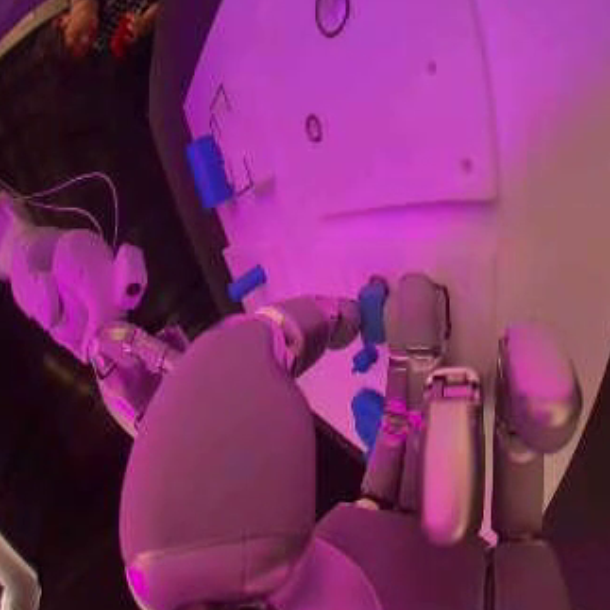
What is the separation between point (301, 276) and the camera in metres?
0.21

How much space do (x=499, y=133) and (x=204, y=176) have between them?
0.823ft

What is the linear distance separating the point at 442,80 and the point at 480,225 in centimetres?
4.7

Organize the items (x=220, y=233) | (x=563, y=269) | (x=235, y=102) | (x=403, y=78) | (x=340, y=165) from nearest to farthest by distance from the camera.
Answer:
(x=563, y=269) < (x=403, y=78) < (x=340, y=165) < (x=235, y=102) < (x=220, y=233)

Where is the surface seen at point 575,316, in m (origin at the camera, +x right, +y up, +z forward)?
(0.098, 0.002, 0.060)

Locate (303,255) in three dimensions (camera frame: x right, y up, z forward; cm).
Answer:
(-0.2, 3.1, 20.0)

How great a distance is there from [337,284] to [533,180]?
0.13m

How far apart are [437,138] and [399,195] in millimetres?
28

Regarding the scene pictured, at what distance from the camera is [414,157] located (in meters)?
0.09

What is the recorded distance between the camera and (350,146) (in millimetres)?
117

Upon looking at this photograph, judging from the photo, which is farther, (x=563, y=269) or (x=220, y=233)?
(x=220, y=233)

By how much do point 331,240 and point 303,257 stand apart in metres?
0.04

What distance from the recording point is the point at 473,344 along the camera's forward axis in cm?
10.4

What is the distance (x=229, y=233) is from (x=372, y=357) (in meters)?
0.24

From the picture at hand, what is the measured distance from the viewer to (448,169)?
0.272ft

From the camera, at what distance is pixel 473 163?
0.07 m

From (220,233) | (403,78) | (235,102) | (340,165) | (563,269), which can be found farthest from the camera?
(220,233)

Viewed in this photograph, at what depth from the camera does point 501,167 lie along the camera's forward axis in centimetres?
7.0

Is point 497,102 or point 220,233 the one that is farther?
point 220,233

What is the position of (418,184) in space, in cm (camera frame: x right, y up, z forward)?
(4.5, 4.2, 9.6)

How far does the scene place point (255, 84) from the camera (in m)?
0.15

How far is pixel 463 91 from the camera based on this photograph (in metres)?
0.07

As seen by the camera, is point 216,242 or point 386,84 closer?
point 386,84
